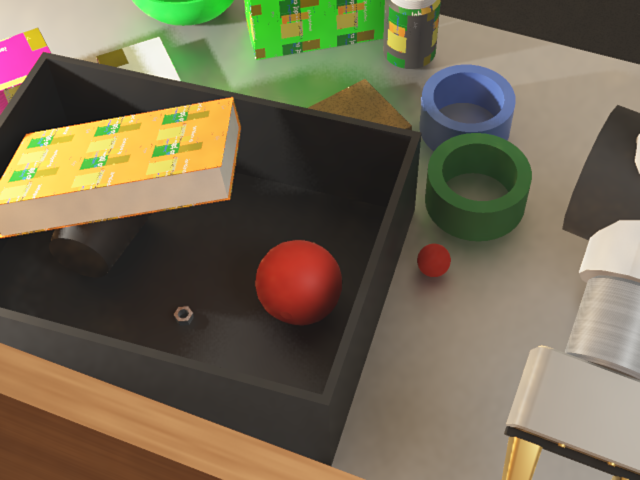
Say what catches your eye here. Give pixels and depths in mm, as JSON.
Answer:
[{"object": "ball", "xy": [433, 260], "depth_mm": 985}]

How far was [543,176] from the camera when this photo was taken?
3.552 ft

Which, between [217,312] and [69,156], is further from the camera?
[217,312]

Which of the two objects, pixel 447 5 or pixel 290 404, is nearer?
pixel 290 404

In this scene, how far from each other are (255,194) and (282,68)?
0.192 metres

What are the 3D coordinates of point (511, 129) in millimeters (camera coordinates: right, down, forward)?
(213, -123, 1123)

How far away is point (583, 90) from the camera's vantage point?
3.791 ft

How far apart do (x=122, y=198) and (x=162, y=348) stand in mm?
170

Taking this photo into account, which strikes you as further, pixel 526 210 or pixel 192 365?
pixel 526 210

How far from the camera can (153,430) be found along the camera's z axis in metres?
0.397

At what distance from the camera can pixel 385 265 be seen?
93.4 cm

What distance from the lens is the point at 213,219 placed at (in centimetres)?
105.5

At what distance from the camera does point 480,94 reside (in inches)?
44.51

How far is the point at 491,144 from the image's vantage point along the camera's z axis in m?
1.047

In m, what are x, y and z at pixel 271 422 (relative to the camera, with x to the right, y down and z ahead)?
(-0.041, 0.154, 0.856)

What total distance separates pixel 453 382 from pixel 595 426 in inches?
11.44

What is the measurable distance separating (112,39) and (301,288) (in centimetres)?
48.1

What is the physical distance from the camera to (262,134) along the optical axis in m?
1.026
